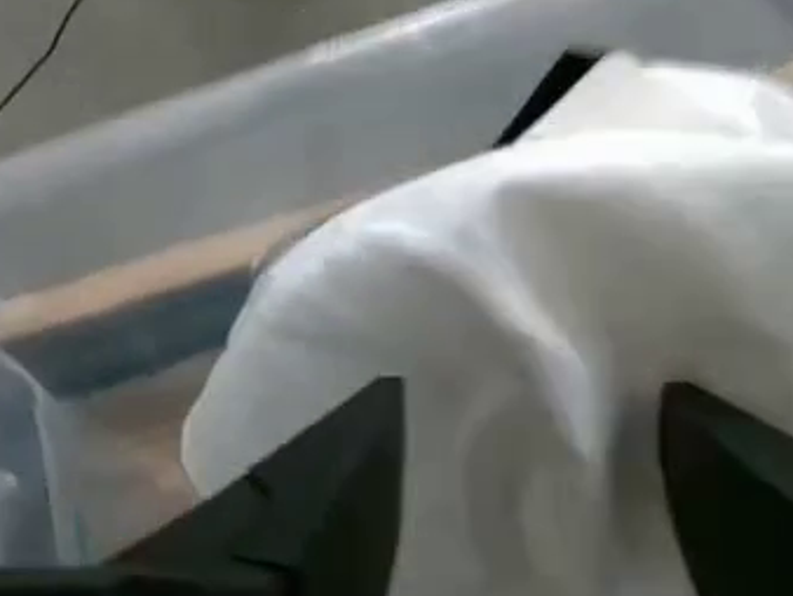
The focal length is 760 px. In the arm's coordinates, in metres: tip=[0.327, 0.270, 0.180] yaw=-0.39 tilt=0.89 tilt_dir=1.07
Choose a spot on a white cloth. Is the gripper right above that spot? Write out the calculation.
White cloth: at (735, 285)
Spot straight below the gripper: (530, 422)
Gap right in the picture ≈ 0.021 m
Gap up in the picture ≈ 0.009 m
Picture right, in the arm's axes = (cos(yaw), sin(yaw)) = (cos(-0.39), sin(-0.39)) = (0.925, -0.380)
Picture up, in the arm's axes = (-sin(yaw), cos(yaw)) = (0.380, 0.925)
Move = gap right × picture right + gap up × picture up = 0.021 × (0.925, -0.380) + 0.009 × (0.380, 0.925) = (0.023, 0.000) m
Goal = tip + move = (0.327, 0.270) + (0.023, 0.000) = (0.350, 0.270) m
Distance to move = √(0.023² + 0.000²) = 0.023 m
Lined up (within 0.02 m)? 0.023 ≥ 0.02, so no
